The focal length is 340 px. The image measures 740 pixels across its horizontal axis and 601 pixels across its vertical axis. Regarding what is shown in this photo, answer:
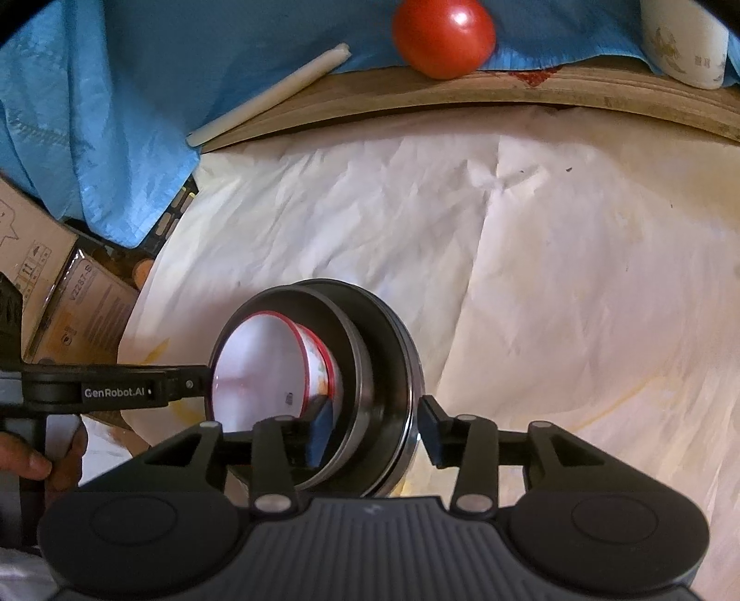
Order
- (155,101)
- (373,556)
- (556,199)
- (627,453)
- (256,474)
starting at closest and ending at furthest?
(373,556) < (256,474) < (627,453) < (556,199) < (155,101)

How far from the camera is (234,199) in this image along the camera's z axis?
0.386 meters

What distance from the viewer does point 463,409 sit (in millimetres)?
192

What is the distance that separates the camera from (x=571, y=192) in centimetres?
19.8

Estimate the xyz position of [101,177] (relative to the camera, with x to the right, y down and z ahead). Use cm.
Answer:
(-30.9, -15.8, 27.5)

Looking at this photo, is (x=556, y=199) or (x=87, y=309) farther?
(x=87, y=309)

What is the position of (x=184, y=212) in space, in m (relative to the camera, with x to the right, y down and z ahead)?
(-0.278, -0.154, 0.435)

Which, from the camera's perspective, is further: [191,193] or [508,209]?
[191,193]

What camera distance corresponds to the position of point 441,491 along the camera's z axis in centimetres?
17.9

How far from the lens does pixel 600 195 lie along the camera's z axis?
188 millimetres

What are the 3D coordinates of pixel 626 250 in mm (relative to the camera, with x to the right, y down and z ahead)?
(159, -42, 170)

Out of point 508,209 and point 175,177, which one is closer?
point 508,209

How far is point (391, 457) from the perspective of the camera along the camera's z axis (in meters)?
0.169

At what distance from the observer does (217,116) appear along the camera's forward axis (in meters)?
0.337

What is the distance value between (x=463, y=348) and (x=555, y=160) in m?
0.157

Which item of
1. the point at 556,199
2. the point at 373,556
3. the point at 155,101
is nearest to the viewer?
the point at 373,556

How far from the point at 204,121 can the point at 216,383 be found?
13.74 inches

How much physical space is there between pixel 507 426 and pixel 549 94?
20.7 centimetres

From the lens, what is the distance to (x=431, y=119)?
0.862 ft

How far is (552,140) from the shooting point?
0.210 metres

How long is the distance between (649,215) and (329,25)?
30.6 cm

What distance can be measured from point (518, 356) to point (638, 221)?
12.6cm

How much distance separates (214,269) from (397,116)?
0.251m
